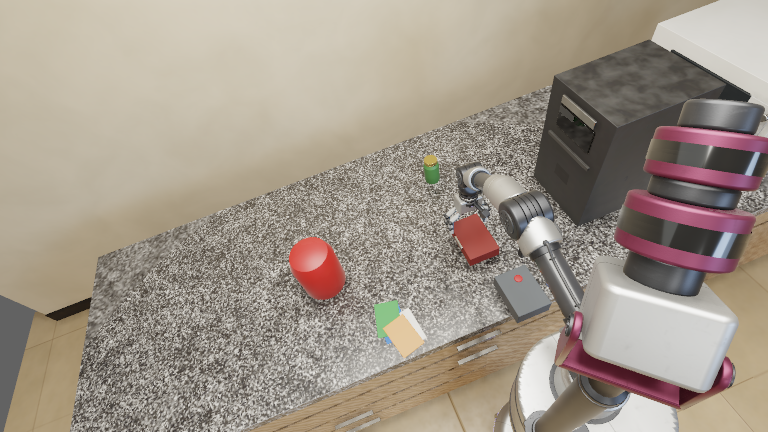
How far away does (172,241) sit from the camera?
5.954ft

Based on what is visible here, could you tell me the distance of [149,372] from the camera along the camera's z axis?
1438 millimetres

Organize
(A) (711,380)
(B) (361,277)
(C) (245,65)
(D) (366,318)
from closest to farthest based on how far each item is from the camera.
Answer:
(A) (711,380) < (D) (366,318) < (B) (361,277) < (C) (245,65)

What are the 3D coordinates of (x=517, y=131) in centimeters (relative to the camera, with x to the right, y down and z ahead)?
(64.8, -41.0, 184.9)

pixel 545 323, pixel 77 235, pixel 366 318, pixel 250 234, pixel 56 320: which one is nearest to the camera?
pixel 366 318

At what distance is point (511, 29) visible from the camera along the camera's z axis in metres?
2.256

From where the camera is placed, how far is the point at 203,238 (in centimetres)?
179.2

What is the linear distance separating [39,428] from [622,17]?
14.619ft

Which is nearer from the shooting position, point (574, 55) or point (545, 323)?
point (545, 323)

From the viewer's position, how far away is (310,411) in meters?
1.443

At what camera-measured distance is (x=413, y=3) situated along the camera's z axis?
1949 mm

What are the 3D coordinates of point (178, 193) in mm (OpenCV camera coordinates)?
(-1251, -137, 2318)

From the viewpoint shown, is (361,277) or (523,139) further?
(523,139)

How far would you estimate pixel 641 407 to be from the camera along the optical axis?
86.9 centimetres

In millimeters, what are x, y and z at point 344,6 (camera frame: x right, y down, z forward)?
(-192, -1017, 1848)

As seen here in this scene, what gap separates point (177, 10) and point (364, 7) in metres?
0.841

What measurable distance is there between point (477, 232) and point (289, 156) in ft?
4.593

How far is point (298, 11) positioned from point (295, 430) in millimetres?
1859

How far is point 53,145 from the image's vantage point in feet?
6.133

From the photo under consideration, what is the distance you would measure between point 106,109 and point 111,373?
1210 millimetres

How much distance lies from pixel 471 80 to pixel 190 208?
1972 mm

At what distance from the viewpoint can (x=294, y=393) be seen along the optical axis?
4.266ft

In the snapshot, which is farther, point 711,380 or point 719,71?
point 719,71
